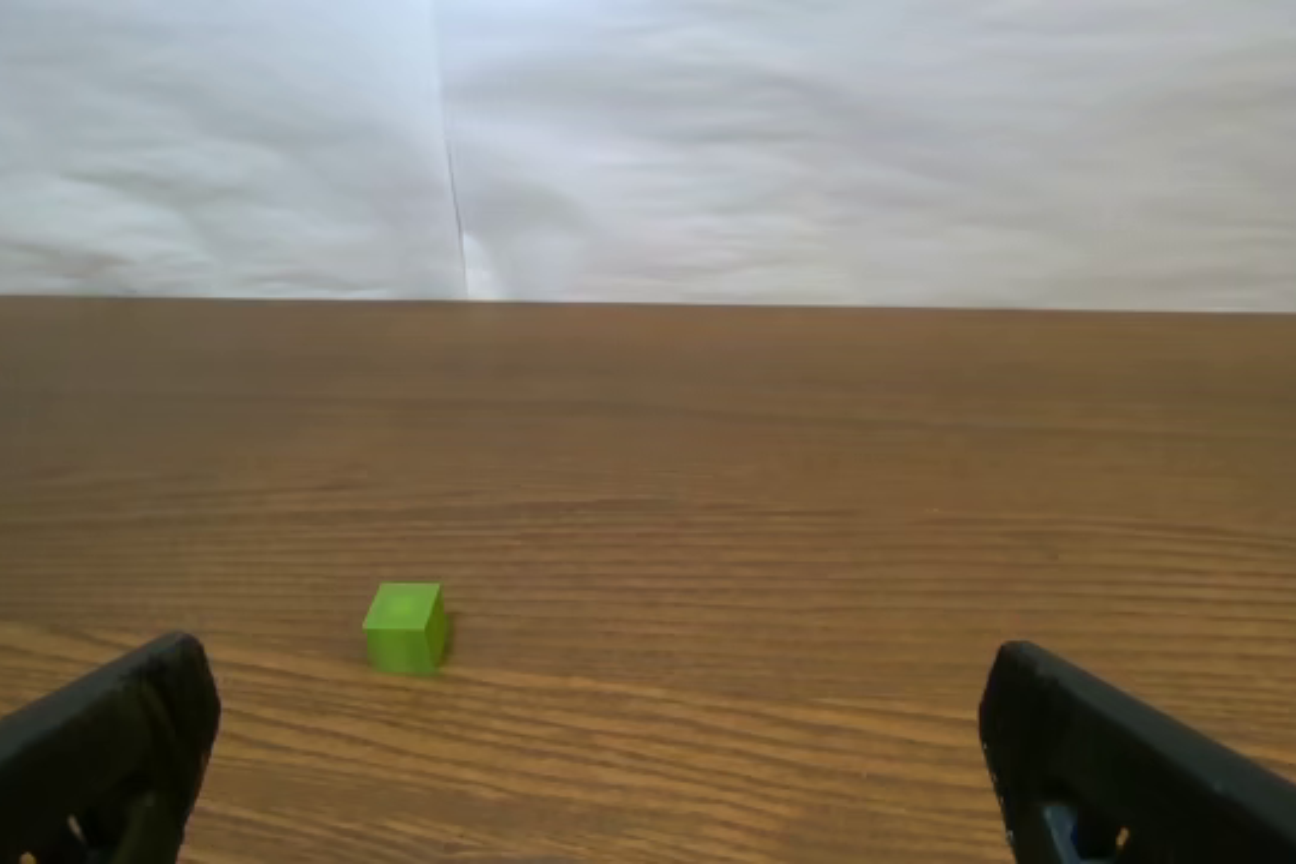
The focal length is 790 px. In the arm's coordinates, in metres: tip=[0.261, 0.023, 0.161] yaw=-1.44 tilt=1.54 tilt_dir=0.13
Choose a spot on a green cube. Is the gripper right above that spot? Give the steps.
Green cube: at (409, 620)
Where the gripper would land: below the picture
Gap right in the picture ≈ -0.086 m
Gap up in the picture ≈ 0.171 m
Picture right, in the arm's axes = (cos(yaw), sin(yaw)) = (cos(-1.44), sin(-1.44)) = (0.130, -0.991)
Picture up, in the arm's axes = (-sin(yaw), cos(yaw)) = (0.991, 0.130)
Move = gap right × picture right + gap up × picture up = -0.086 × (0.130, -0.991) + 0.171 × (0.991, 0.130) = (0.158, 0.107) m
Goal = tip + move = (0.261, 0.023) + (0.158, 0.107) = (0.419, 0.130) m
Length of the move = √(0.158² + 0.107²) = 0.191 m
Lined up (within 0.02 m)? 0.191 ≥ 0.02, so no
